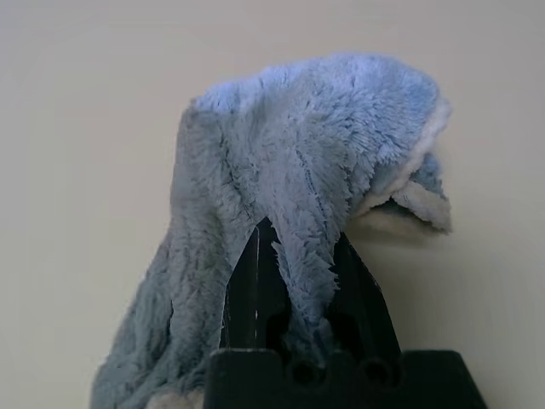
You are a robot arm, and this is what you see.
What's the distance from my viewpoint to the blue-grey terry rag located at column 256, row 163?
12.2 centimeters
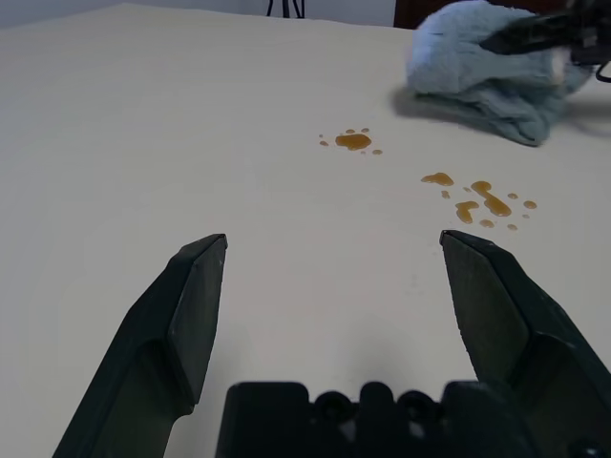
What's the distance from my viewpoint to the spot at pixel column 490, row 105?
36.8 centimeters
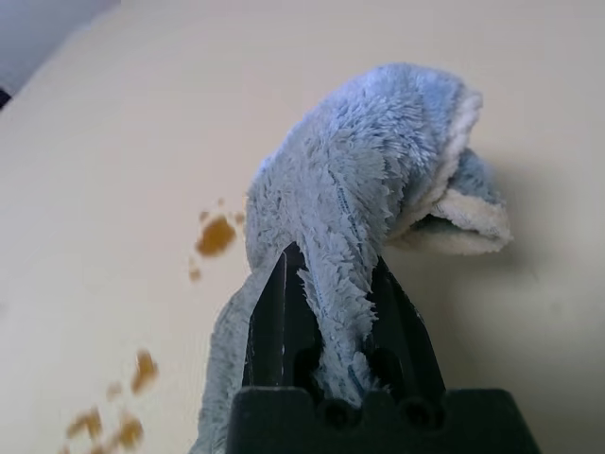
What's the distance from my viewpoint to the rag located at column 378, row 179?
10.2 centimeters
